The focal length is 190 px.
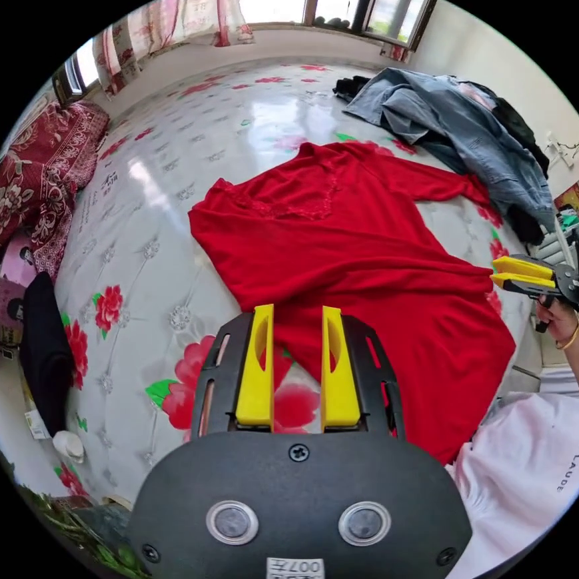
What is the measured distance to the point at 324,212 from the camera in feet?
0.929

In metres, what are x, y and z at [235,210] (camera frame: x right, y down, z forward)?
(-0.086, -0.125, 0.277)

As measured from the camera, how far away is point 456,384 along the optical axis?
19.2cm

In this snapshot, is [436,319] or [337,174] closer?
[436,319]

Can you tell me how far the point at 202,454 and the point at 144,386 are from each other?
0.264 meters

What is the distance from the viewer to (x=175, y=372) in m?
0.211

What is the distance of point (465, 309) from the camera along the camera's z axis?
0.230 m

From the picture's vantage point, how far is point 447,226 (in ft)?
0.957

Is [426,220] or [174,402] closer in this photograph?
[174,402]

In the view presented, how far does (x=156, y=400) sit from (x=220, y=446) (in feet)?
0.833

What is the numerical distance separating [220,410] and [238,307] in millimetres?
185

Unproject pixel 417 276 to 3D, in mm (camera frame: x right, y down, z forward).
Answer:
(196, -24, 247)

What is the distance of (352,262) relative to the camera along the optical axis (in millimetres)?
249

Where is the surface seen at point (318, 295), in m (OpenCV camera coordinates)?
(0.037, 0.007, 0.238)

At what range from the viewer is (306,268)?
24.8cm

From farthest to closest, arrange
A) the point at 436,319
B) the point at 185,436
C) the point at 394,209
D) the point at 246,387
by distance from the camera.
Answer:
the point at 394,209
the point at 436,319
the point at 185,436
the point at 246,387

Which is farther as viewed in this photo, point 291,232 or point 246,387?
point 291,232

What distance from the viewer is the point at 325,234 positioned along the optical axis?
0.269 m

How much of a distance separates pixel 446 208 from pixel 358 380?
18.04 inches

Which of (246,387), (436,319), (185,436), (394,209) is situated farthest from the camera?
(394,209)

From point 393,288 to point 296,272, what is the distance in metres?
0.140

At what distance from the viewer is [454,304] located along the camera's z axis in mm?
233

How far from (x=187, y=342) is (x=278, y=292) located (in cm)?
13.9
